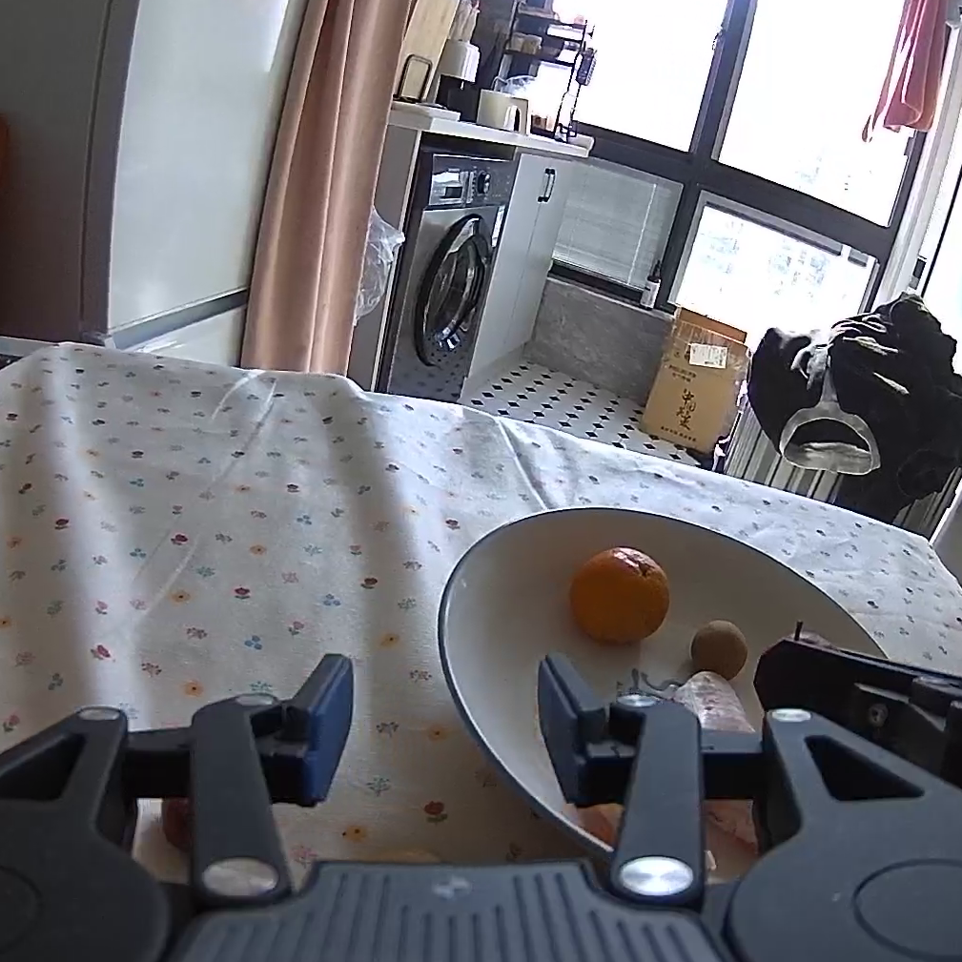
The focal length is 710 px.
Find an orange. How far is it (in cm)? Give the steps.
Pixel: (617, 595)
Opposite edges: (569, 595), (668, 595)
Size in pixels = 668 − 569 = 99 px
True size ≈ 4.2 cm
Depth = focal length × true size ÷ size in pixels = 710 × 4.2 ÷ 99 = 30.1 cm
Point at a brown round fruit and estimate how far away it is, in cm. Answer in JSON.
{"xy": [718, 650], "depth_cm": 27.7}
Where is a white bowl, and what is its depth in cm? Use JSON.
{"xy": [505, 616], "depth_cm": 27.4}
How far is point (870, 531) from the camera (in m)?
0.470
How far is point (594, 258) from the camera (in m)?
2.680
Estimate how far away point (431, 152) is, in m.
1.445
